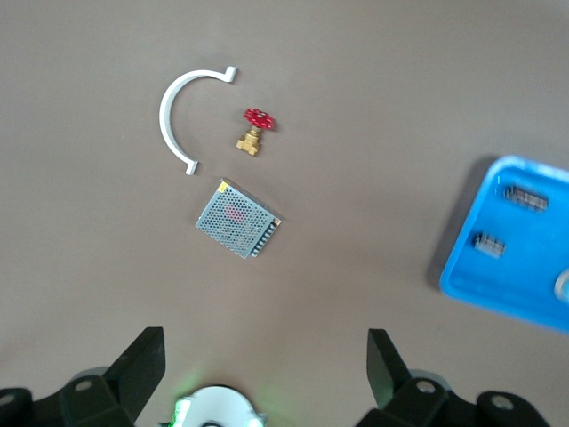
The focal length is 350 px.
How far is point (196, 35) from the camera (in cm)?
57.5
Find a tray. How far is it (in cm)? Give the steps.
Position in the image: (524, 270)
Opposite edges: (501, 313), (546, 165)
Apparent span = sqrt((546 - 501)^2 + (313 - 165)^2) = 155 px
Actual span ≈ 27.1 cm
Distance = focal length * actual span / apparent span = 350 * 27.1 / 155 = 61.2 cm
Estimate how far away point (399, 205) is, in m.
0.621
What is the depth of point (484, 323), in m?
0.665
